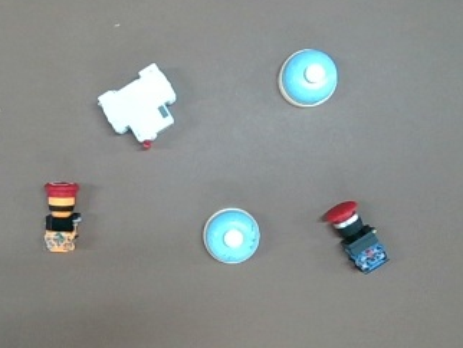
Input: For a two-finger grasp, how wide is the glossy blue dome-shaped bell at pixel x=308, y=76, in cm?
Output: 6.2 cm.
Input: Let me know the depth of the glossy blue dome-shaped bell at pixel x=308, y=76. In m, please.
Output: 0.603 m.
